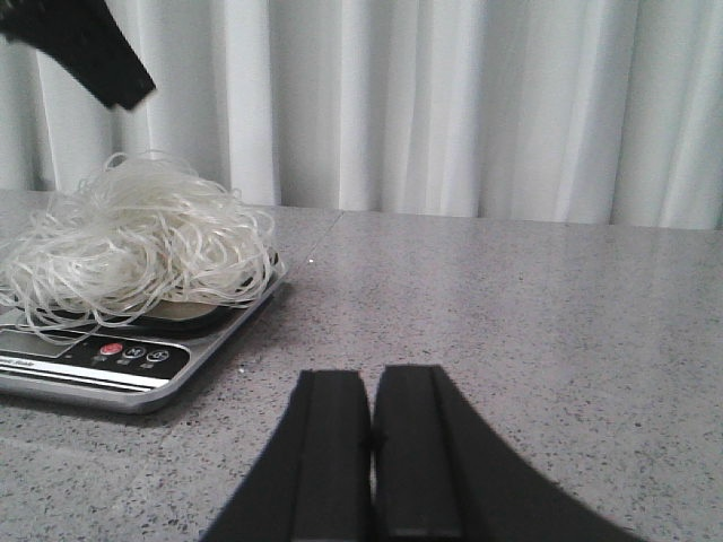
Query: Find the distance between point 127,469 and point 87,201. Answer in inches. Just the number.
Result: 6.7
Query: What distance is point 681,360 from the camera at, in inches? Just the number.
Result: 14.4
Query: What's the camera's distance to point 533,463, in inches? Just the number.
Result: 10.5
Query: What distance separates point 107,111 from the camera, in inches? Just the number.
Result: 30.0
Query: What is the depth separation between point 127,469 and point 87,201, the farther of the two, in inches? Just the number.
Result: 3.5
